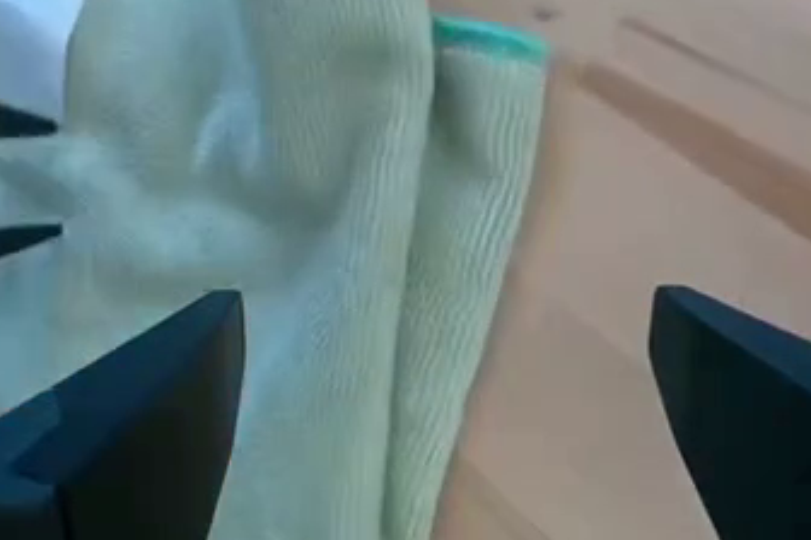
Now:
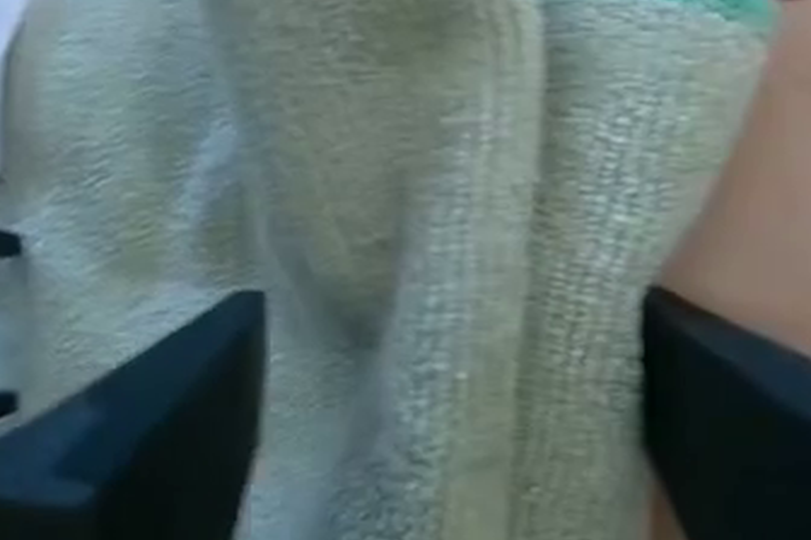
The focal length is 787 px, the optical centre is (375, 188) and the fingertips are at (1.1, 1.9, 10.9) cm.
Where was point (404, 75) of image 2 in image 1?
[360, 87]
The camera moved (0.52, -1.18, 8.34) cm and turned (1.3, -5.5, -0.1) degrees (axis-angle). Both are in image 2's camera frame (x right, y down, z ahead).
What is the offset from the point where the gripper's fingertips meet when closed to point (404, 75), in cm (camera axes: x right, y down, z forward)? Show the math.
In image 1: (360, 87)
Lens distortion: too large to triangulate
Depth: about 10.5 cm
Right of the camera = (x - centre x) * depth / focal length = (404 - 375) * 10.5 / 787 = 0.4 cm
Down from the camera = (y - centre y) * depth / focal length = (75 - 188) * 10.5 / 787 = -1.5 cm
From the fingertips = (right, down, depth) - fingertips = (0.4, -1.5, 10.5) - (1.1, 1.9, 10.9) = (-0.7, -3.4, -0.4) cm
If I closed now, would that point be between the fingertips? no
